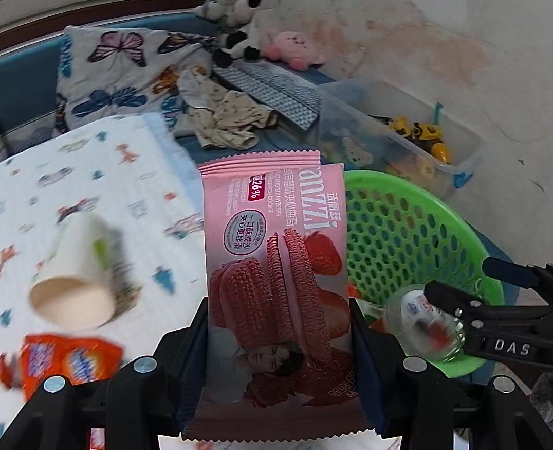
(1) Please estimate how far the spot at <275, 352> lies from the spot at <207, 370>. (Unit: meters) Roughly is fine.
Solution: approximately 0.02 meters
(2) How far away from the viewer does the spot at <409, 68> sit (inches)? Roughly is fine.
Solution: approximately 33 inches
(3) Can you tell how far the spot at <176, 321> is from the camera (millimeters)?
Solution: approximately 244 millimeters
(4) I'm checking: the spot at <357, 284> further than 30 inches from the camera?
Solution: no
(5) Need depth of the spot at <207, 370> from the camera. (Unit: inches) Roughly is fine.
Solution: approximately 4 inches
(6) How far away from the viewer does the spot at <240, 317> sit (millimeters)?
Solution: approximately 97 millimeters
